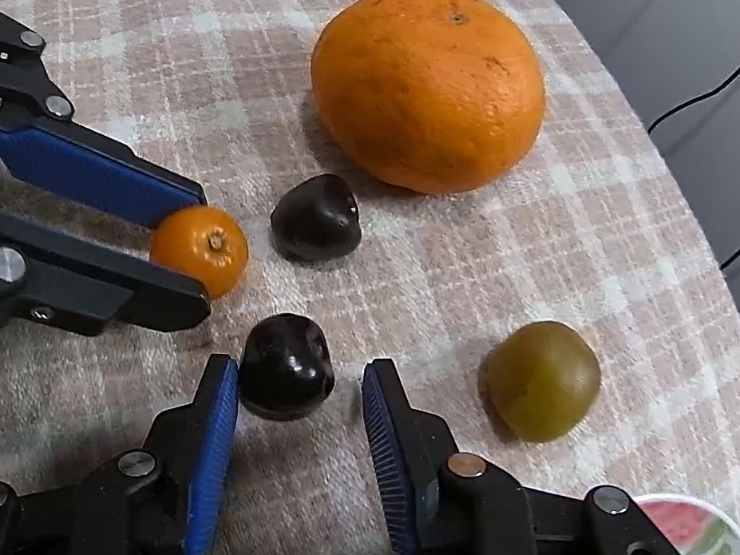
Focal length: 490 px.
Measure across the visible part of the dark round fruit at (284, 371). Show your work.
True span ≈ 2.6 cm
Edges: (275, 315), (292, 418)
Apparent span = √((292 − 275)² + (418 − 315)²) = 104 px
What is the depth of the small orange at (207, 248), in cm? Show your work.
True span ≈ 2.3 cm
Edges: (163, 220), (242, 271)
Apparent span = √((242 − 163)² + (271 − 220)²) = 94 px
Depth = focal length × true span / apparent span = 490 × 2.3 / 94 = 12.0 cm
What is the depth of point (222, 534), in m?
0.110
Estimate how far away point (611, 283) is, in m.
0.154
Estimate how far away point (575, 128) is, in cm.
18.2
